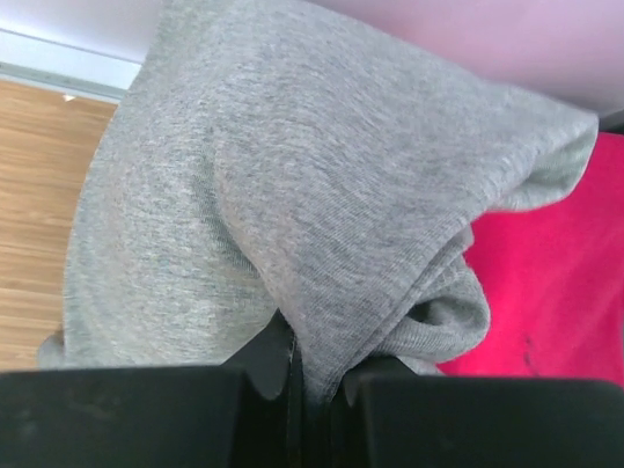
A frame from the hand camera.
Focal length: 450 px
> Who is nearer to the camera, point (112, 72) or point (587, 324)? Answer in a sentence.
Of point (112, 72) and point (587, 324), nearest the camera position is point (587, 324).
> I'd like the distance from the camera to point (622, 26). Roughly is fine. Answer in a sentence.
The z-distance from the camera to point (622, 26) is 22 cm.
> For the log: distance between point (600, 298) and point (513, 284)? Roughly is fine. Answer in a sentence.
distance from point (600, 298) to point (513, 284) is roughly 6 cm
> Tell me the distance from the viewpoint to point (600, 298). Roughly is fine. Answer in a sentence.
Looking through the camera, point (600, 298) is about 26 cm away.
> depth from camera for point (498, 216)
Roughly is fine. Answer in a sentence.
Point (498, 216) lies at roughly 25 cm from the camera.
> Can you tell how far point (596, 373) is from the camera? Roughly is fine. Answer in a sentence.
In this image, the depth of point (596, 373) is roughly 26 cm.
